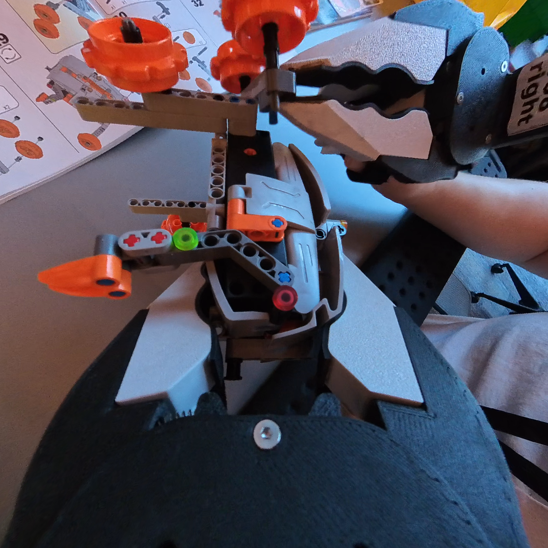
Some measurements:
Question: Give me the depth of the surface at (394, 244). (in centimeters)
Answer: about 27cm

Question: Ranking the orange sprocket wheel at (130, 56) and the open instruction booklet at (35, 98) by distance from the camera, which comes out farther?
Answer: the open instruction booklet

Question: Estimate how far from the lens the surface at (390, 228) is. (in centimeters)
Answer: about 30cm

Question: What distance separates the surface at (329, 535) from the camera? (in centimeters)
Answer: about 4cm

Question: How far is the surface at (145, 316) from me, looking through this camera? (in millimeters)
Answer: about 86mm

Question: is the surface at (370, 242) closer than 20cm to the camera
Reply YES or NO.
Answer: NO

